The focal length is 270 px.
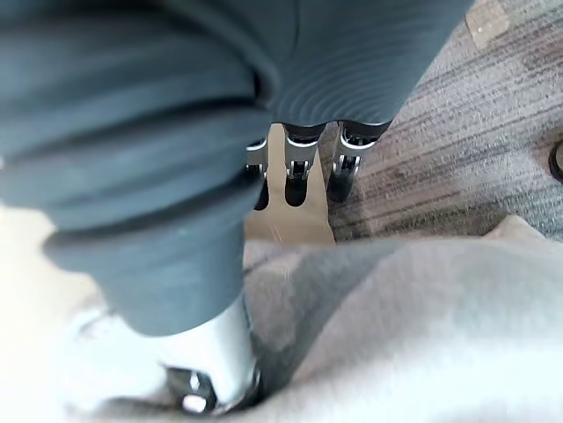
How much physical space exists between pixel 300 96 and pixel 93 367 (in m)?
0.110

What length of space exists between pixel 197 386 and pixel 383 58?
4.21 inches

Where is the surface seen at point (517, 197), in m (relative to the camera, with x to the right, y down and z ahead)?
(0.444, -0.046, 0.486)

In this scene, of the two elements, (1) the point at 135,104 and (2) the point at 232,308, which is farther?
(2) the point at 232,308

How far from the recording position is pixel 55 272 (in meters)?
0.128

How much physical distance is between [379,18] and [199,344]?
9.2 centimetres

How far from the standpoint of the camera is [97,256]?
0.053m

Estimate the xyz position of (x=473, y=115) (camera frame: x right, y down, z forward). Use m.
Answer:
(0.385, -0.209, 0.515)

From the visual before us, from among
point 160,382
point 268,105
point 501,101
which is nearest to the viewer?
point 268,105

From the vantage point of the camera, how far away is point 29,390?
0.109m

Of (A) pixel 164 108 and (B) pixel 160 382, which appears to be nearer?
(A) pixel 164 108

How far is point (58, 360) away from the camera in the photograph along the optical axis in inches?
4.35

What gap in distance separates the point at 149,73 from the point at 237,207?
0.030 meters

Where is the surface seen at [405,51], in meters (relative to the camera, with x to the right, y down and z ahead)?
(0.032, -0.042, 0.066)

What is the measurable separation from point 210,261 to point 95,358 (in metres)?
0.066

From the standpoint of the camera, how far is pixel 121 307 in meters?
0.067

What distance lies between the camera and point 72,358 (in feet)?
0.305

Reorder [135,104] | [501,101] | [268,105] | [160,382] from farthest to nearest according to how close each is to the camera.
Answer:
[501,101] > [160,382] > [268,105] > [135,104]

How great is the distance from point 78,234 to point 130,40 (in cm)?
3.7

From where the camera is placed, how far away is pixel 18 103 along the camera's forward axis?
0.038m

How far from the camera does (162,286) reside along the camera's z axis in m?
0.062

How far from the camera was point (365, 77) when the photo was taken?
0.071 metres
